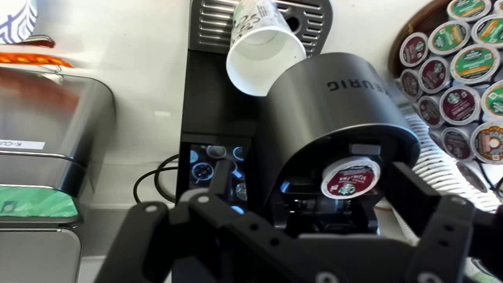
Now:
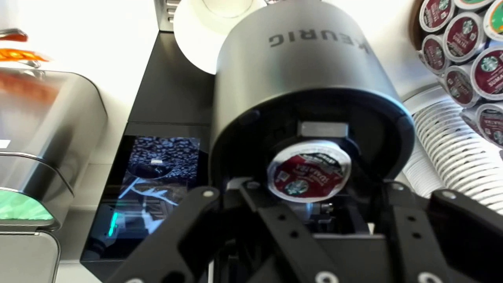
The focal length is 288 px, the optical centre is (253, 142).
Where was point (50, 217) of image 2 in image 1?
[73, 214]
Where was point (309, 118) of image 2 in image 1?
[356, 141]
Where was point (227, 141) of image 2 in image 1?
[299, 155]
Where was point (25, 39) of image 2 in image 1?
[52, 46]
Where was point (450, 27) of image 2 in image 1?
[425, 66]
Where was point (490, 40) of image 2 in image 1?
[454, 80]
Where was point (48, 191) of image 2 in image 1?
[80, 189]
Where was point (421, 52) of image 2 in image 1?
[399, 80]
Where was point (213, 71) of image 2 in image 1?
[248, 92]
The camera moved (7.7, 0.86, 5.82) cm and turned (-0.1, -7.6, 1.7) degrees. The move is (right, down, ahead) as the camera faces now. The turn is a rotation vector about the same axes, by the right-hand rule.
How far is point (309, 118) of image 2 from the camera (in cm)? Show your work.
In image 1: (356, 141)
Lens distortion: small
With the camera's turn undone = (356, 141) rotated by (0.1, 7.6, -1.7) degrees = (401, 137)
Disparity in x = 401 - 309 = 92 px
Pixels from centre = 401 - 253 = 148 px
Depth = (focal length * move right - pixels from centre * move ahead) / disparity = (288 * 7.7 - 148 * 5.82) / 92 = (2217.6 - 861.36) / 92 = 1356.24 / 92 = 14.7 cm
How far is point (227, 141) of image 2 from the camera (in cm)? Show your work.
In image 1: (299, 155)
Lens distortion: small
With the camera's turn undone = (299, 155) rotated by (0.1, 7.6, -1.7) degrees = (340, 153)
Disparity in x = 340 - 227 = 113 px
Pixels from centre = 340 - 253 = 87 px
Depth = (focal length * move right - pixels from centre * move ahead) / disparity = (288 * 7.7 - 87 * 5.82) / 113 = (2217.6 - 506.34) / 113 = 1711.26 / 113 = 15.1 cm
